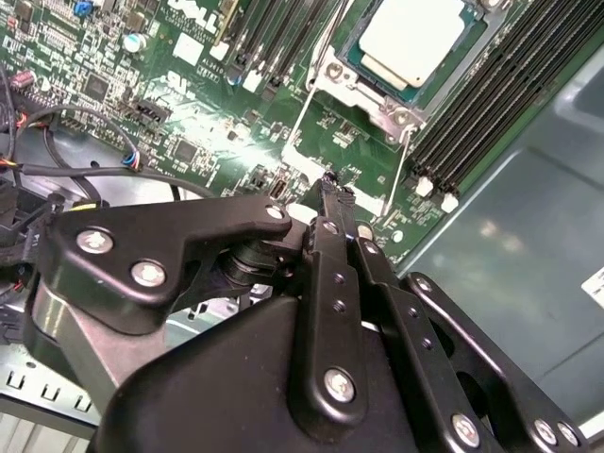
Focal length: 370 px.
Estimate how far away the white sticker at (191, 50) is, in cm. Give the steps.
Actual size ≈ 1.3 cm
Opposite edges: (177, 43), (200, 55)
Size in the image = √((200 − 177)² + (55 − 43)²) = 26 px
Distance = focal length × actual size ÷ size in the image = 370 × 1.3 ÷ 26 = 18.5 cm
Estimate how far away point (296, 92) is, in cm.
21.0
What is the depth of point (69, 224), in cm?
7.0
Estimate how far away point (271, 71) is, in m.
0.198
